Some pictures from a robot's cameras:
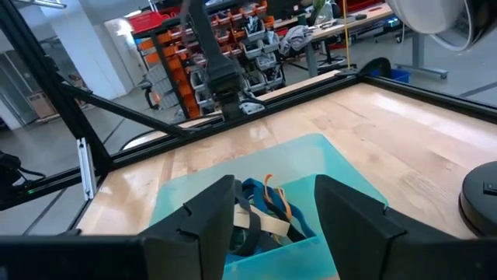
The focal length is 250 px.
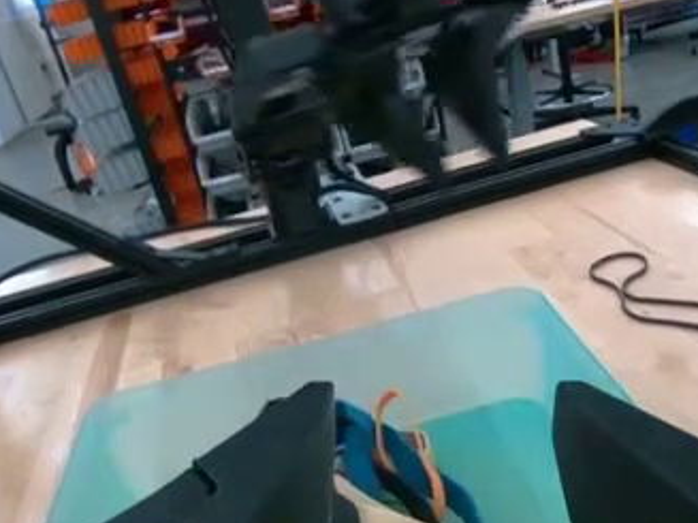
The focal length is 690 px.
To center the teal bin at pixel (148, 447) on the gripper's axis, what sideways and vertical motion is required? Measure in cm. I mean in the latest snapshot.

Move the gripper 13 centimetres to the left and 15 centimetres down.

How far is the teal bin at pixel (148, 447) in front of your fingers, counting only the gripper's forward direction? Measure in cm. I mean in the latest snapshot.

Approx. 22 centimetres.

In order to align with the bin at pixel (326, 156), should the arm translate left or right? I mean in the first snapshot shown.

Easy: right.

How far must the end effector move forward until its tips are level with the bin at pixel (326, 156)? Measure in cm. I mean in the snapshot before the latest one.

Approximately 24 centimetres.

